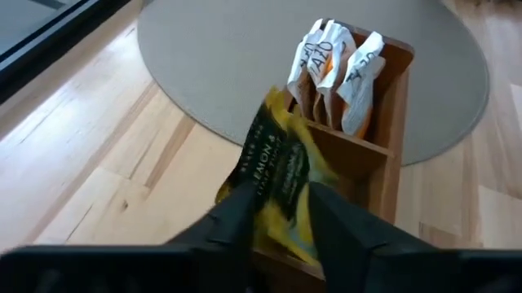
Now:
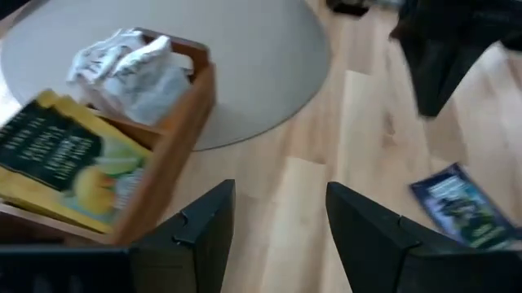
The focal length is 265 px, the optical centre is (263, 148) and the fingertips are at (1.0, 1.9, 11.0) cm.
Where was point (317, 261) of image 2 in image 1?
out of view
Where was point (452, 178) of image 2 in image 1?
out of view
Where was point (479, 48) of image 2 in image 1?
out of view
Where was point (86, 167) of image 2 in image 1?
[302, 188]
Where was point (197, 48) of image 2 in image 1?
[406, 50]
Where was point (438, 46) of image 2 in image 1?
out of view
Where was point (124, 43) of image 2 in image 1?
[342, 38]
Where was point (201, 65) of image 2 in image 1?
[399, 71]
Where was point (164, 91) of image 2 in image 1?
[362, 99]
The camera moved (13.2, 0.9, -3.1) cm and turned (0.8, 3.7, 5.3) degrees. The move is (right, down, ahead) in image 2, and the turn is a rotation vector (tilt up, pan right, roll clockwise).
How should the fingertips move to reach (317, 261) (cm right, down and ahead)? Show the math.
In image 1: out of view, so can't triangulate
Depth ≈ 19.7 cm
Right of the camera = (x - centre x) · depth / focal length = (317 - 263) · 19.7 / 265 = 4.0 cm
Down from the camera = (y - centre y) · depth / focal length = (261 - 148) · 19.7 / 265 = 8.4 cm
Offset = (right, down, depth) - fingertips = (4.0, 8.4, 19.7) - (1.0, 1.9, 11.0) = (3.0, 6.5, 8.7) cm
Between the fingers? no
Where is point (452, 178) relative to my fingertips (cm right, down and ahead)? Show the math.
In image 1: out of view, so can't triangulate
Depth ≈ 24.2 cm
Right of the camera ≈ 17.5 cm
Down from the camera ≈ 2.8 cm
Offset = (right, down, depth) - fingertips = (17.5, 2.8, 24.2) - (1.0, 1.9, 11.0) = (16.5, 0.9, 13.2) cm
Between the fingers? no
